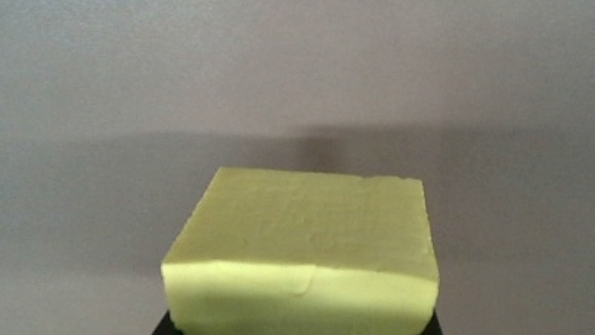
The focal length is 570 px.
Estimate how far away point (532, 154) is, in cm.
23.3
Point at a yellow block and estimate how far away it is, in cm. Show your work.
Location: (300, 275)
Endpoints: (173, 318), (429, 318)
Span in the image = 429 - 173 = 256 px
Actual span: about 6.0 cm
Depth = focal length * actual span / span in the image = 570 * 6.0 / 256 = 13.4 cm
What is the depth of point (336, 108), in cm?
22.9
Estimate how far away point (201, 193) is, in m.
0.241
